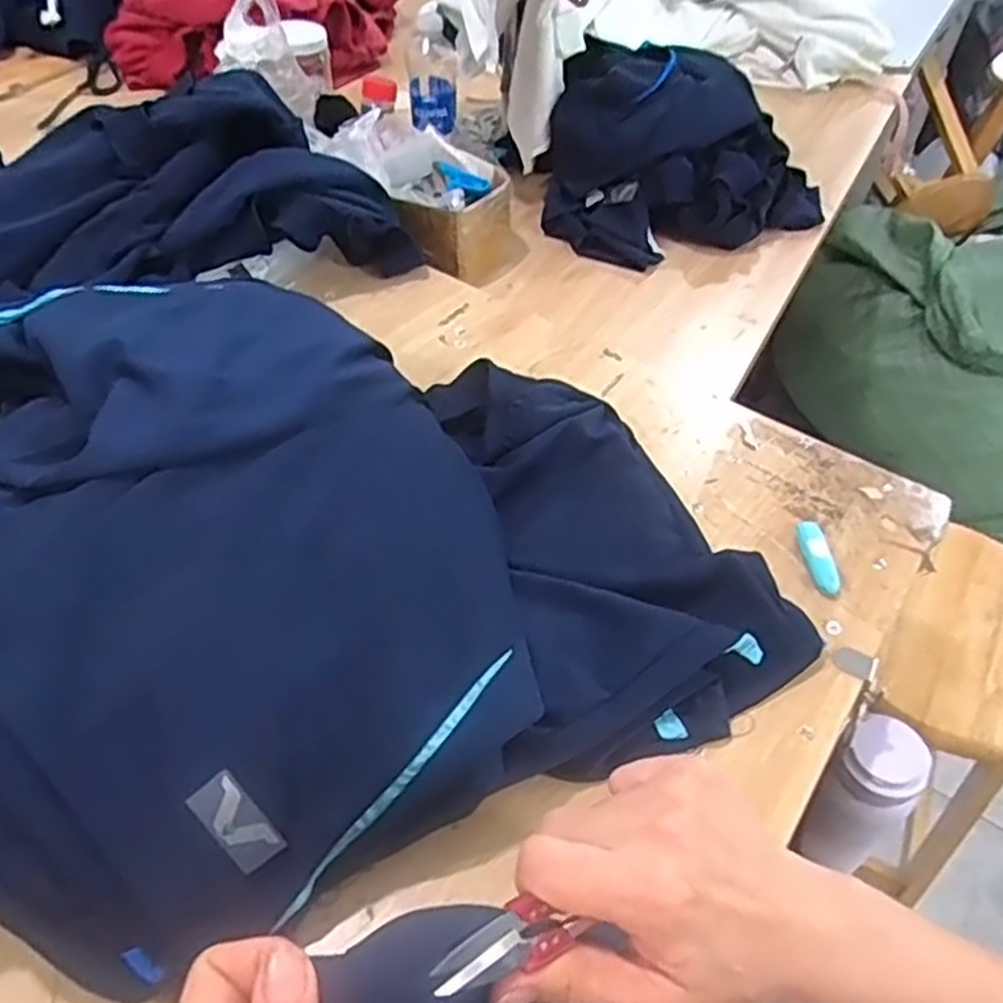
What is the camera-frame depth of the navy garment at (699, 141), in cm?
103.0
